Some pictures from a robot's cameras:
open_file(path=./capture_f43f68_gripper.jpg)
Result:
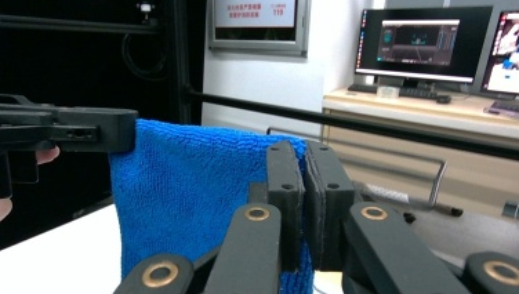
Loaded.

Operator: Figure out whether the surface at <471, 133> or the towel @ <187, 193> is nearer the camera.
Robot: The towel @ <187, 193>.
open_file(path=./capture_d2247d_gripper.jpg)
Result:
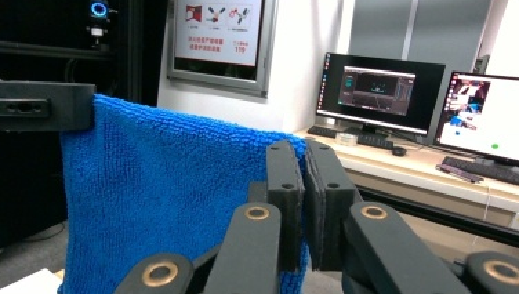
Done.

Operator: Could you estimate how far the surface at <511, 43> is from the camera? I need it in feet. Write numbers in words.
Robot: Nine feet.
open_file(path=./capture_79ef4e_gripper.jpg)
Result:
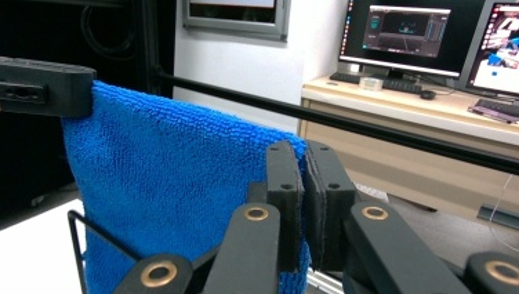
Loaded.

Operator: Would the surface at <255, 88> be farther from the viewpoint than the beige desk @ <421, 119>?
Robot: Yes.
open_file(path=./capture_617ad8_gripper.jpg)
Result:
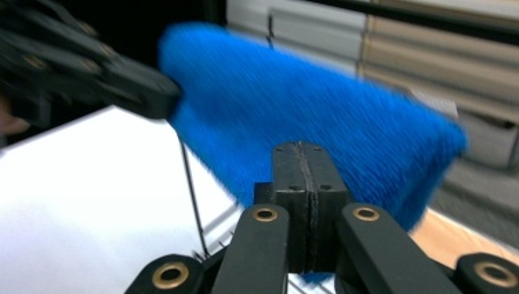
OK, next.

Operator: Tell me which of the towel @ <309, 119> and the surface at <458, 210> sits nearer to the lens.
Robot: The towel @ <309, 119>.
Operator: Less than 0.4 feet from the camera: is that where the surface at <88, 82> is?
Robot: No.
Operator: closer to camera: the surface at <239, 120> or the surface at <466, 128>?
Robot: The surface at <239, 120>.
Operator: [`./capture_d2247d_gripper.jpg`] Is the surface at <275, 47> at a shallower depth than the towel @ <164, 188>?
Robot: No.
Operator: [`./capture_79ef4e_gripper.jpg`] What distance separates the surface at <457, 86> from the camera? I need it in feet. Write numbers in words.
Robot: Five feet.
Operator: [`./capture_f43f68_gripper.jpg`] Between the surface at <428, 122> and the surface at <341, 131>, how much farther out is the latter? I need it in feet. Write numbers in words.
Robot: One foot.
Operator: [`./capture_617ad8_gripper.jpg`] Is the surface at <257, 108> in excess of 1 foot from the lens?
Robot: No.
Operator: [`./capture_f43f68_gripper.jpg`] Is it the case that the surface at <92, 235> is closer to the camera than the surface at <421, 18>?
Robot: Yes.
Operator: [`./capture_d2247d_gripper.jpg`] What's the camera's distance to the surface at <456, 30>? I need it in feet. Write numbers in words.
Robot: Five feet.
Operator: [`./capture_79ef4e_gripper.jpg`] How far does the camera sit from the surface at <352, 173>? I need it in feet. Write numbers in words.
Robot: Five feet.
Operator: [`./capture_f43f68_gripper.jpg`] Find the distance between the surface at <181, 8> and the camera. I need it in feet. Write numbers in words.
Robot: Five feet.
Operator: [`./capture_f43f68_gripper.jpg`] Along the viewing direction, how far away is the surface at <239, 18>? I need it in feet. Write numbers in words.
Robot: Five feet.
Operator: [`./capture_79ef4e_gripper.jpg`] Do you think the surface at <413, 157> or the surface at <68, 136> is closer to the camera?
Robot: The surface at <68, 136>.
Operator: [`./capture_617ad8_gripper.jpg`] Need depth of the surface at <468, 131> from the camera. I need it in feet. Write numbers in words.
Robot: Five feet.
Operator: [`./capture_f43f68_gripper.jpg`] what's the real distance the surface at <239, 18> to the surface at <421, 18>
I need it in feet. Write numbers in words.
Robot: Three feet.
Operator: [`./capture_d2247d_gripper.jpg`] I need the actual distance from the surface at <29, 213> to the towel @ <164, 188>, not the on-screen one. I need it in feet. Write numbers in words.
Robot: Six feet.
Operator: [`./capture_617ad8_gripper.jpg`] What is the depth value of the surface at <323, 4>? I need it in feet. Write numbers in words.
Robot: Three feet.
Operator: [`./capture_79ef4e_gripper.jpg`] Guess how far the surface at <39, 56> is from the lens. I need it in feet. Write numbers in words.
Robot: Four feet.
